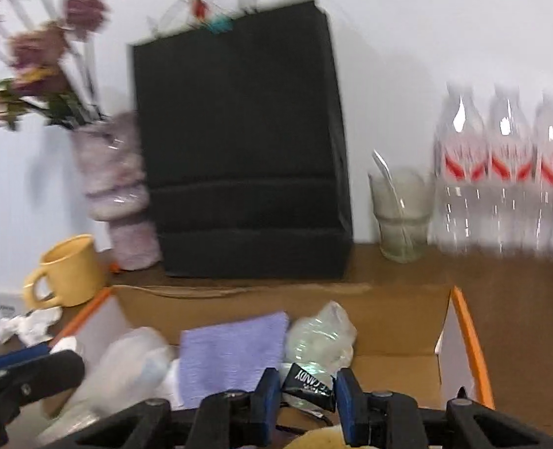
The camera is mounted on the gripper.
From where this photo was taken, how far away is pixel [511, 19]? Approximately 34.6 cm
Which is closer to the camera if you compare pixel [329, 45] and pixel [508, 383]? Pixel [508, 383]
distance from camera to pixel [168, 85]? Approximately 41.7 cm
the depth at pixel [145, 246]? Approximately 54.6 cm
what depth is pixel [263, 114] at Approximately 39.4 cm
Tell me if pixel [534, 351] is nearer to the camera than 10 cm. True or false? False
